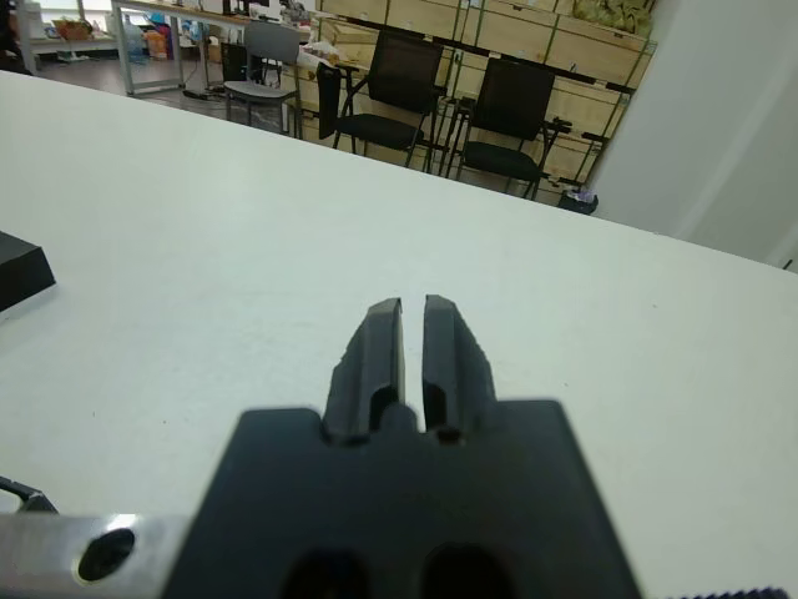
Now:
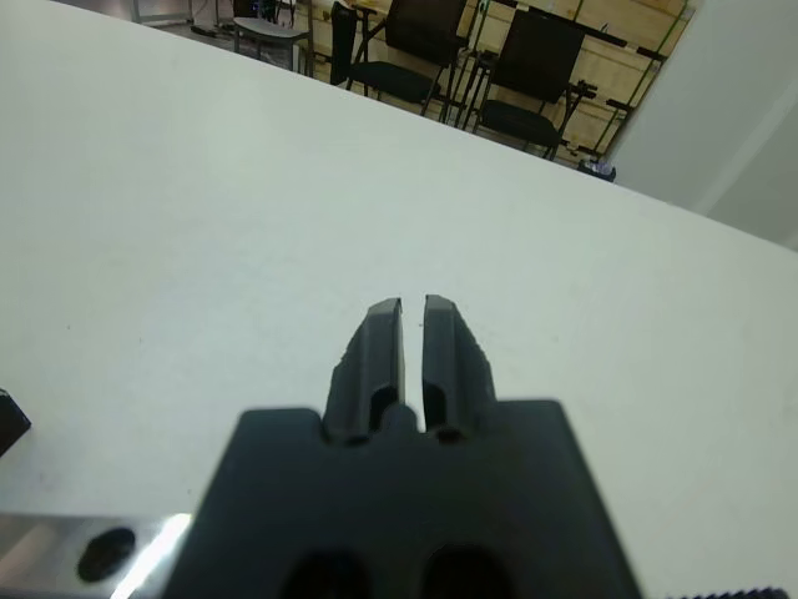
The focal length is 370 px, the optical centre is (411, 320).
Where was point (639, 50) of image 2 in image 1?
[608, 85]
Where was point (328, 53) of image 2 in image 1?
[315, 109]
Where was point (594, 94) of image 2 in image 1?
[569, 129]
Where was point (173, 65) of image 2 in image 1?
[170, 136]
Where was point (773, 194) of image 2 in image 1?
[753, 208]
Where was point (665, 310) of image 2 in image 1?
[658, 339]
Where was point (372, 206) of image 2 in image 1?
[366, 259]
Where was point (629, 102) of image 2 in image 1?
[603, 134]
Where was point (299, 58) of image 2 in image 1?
[288, 115]
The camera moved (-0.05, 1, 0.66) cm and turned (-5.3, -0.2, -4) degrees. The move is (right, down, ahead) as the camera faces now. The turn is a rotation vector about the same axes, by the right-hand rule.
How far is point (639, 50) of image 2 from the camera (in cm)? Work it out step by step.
Match in image 1: (608, 85)
Lens distortion: small
With the camera's turn undone = (608, 85) rotated by (5.3, 0.2, 4) degrees = (641, 49)
Parallax in x = 641 - 639 = 2 px, too small to triangulate
Estimated depth: about 188.1 cm
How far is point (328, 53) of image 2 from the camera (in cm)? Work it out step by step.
Match in image 1: (315, 109)
Lens distortion: small
With the camera's turn undone = (315, 109) rotated by (5.3, 0.2, 4) degrees = (328, 54)
Parallax in y = 54 - 53 = 1 px, too small to triangulate
Estimated depth: about 210.8 cm
